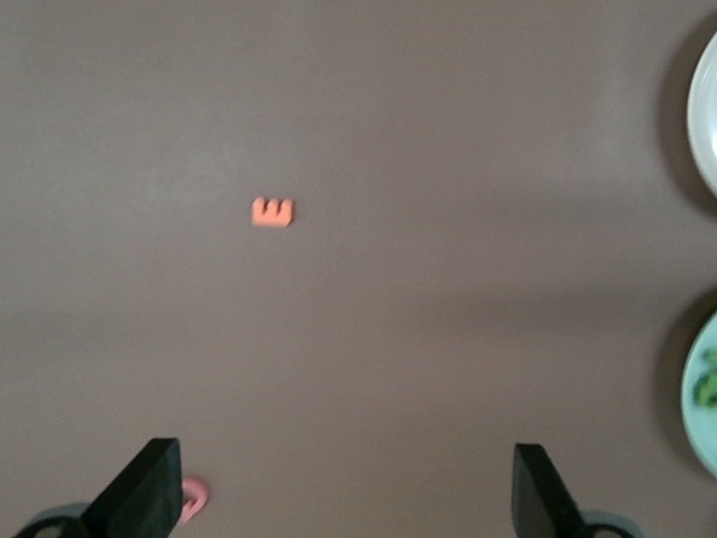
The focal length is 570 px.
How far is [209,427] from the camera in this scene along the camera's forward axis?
514 mm

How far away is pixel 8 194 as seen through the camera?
49.3cm

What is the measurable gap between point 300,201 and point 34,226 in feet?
0.76

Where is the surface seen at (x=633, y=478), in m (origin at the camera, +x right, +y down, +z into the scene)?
(0.251, 0.192, 0.505)

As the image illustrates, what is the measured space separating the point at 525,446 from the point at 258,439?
40.9 centimetres

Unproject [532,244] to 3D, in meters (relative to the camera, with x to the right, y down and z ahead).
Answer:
(0.151, -0.022, 0.481)

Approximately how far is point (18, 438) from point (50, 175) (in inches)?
9.38

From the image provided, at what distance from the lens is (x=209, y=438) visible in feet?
1.69

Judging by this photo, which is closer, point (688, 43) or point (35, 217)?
point (688, 43)

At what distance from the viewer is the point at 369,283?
1.613 ft

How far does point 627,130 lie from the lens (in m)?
0.47

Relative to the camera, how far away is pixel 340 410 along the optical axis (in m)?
0.51

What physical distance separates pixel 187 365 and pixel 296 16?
31.3cm

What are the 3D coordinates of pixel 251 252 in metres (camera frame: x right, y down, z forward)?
(-0.092, -0.014, 0.492)

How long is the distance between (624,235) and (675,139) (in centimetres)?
9.2

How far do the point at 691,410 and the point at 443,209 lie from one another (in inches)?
11.03

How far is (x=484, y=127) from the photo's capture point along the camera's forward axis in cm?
47.0

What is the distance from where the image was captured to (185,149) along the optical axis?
482mm

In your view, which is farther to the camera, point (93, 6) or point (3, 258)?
point (3, 258)

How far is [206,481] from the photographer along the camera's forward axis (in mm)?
521
